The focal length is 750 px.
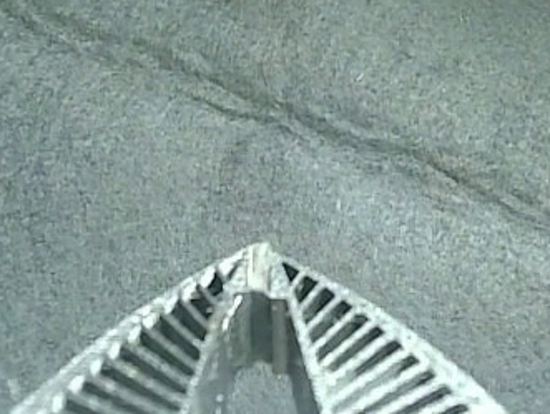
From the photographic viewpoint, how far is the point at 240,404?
7.52 inches

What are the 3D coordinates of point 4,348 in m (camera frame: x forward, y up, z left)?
(0.203, -0.036, 0.069)

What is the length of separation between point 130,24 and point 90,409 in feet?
0.644

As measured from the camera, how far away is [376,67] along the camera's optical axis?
250 millimetres

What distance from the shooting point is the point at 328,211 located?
0.721ft

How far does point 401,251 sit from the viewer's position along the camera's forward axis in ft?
0.694

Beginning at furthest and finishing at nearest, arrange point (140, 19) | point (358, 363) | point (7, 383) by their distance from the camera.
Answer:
point (140, 19), point (7, 383), point (358, 363)

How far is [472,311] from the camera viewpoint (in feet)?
0.659

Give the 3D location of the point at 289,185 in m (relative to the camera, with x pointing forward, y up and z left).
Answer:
(0.225, 0.006, -0.004)

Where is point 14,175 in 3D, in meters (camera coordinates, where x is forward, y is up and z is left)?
(0.232, 0.010, 0.077)

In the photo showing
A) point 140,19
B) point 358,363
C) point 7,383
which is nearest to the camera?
point 358,363

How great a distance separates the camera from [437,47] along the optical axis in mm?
254

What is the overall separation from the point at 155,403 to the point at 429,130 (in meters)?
0.160

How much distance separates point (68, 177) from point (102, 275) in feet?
0.117

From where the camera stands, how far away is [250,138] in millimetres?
235

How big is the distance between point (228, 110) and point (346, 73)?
42 mm

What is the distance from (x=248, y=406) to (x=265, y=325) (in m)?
0.073

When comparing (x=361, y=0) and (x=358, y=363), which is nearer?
(x=358, y=363)

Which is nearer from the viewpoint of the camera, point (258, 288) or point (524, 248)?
point (258, 288)

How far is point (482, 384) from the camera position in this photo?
0.190 metres

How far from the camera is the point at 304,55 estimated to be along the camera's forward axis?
0.833 feet

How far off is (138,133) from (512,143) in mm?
117
